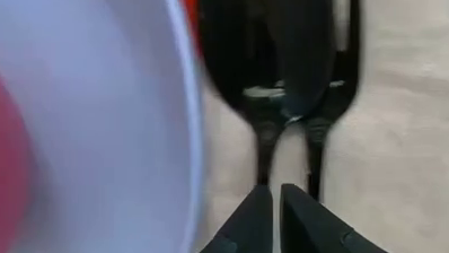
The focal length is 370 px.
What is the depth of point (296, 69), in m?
0.119
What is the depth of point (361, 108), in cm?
11.7
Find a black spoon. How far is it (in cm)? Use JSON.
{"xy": [265, 3], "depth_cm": 11.9}
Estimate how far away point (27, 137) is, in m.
0.157
